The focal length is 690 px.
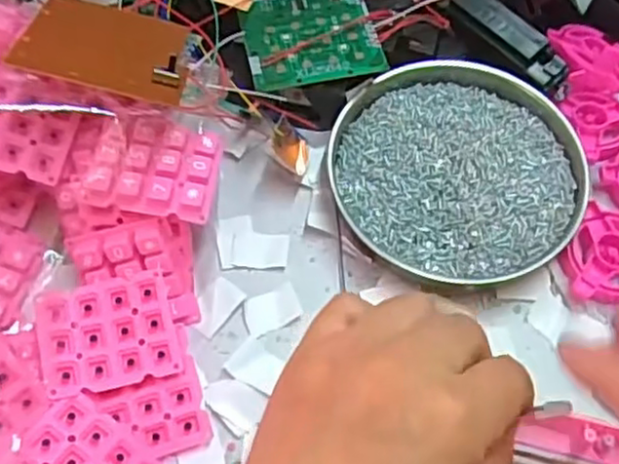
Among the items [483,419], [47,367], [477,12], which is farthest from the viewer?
[477,12]

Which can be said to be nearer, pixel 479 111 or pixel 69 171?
pixel 69 171

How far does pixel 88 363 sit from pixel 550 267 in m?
0.24

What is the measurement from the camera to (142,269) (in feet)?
1.11

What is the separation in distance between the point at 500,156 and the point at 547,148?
0.03 m

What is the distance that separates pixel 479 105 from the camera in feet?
1.32

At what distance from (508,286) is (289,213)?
12.3 cm

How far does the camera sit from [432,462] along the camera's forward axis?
0.675 ft

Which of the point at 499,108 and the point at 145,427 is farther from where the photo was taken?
the point at 499,108

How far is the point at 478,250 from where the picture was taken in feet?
1.17

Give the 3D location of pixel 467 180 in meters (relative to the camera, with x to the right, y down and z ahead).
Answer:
(0.086, -0.028, 0.377)

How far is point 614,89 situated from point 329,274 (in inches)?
7.99

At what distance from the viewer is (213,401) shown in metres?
0.34

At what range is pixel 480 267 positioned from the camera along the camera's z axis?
35.3 centimetres

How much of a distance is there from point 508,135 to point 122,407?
0.817 ft

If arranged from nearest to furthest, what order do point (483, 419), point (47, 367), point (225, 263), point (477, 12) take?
point (483, 419)
point (47, 367)
point (225, 263)
point (477, 12)

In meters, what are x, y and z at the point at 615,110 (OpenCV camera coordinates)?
(0.178, -0.071, 0.398)

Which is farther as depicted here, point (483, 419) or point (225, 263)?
point (225, 263)

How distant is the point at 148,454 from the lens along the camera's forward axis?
31.5 centimetres

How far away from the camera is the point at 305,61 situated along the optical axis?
0.38 metres

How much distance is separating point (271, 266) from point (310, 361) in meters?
0.13

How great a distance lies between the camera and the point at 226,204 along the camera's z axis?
0.38 meters

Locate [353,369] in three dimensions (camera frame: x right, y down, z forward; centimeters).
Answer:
(1.5, 4.5, 22.8)
